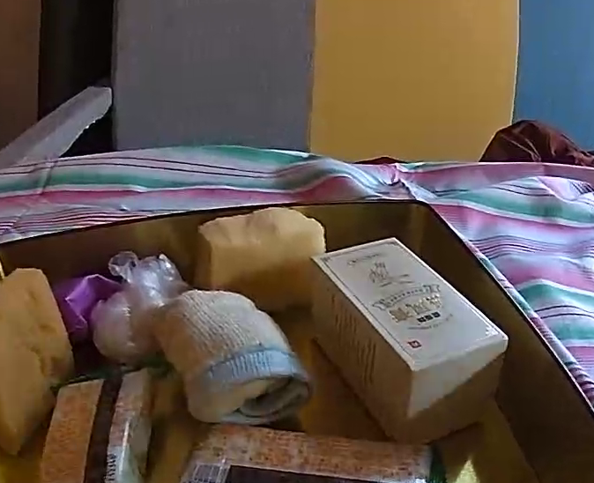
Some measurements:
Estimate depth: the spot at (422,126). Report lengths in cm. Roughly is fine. 98 cm or so.
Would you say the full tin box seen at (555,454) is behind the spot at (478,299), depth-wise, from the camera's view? No.
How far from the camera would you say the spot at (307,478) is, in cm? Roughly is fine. The depth is 19 cm.
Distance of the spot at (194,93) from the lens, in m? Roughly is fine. 0.98 m from the camera.
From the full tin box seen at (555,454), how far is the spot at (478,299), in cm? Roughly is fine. Close to 10 cm.
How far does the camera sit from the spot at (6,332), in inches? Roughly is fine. It's 8 in away.
